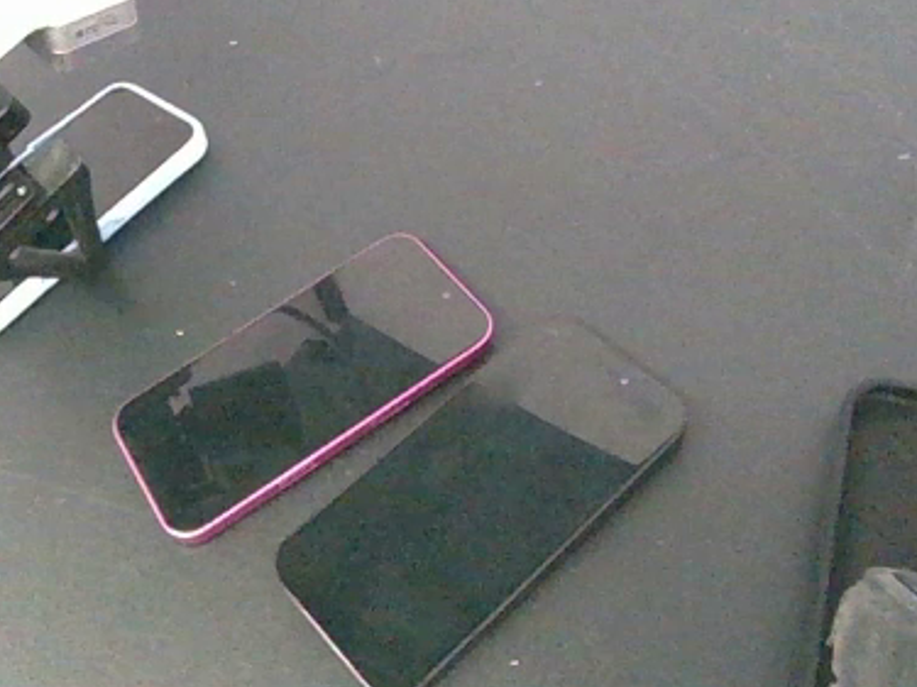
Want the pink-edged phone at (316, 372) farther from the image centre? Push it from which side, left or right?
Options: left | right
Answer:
right
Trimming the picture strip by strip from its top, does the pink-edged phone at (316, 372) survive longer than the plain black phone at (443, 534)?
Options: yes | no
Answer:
no
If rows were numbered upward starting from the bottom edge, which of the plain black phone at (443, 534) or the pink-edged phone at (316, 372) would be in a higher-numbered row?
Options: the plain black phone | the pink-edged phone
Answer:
the pink-edged phone
